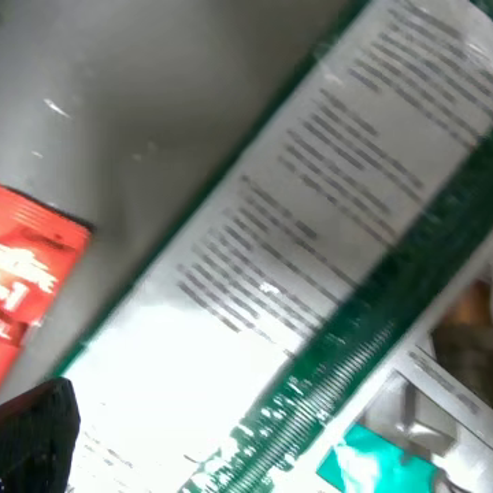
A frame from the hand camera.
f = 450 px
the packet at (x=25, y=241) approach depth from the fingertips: 5 cm
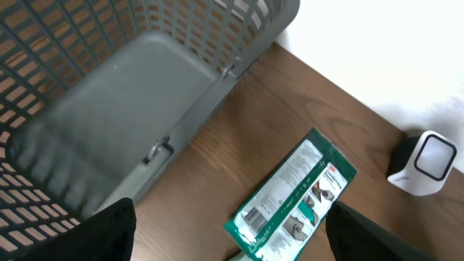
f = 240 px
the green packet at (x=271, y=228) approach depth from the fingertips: 23 cm
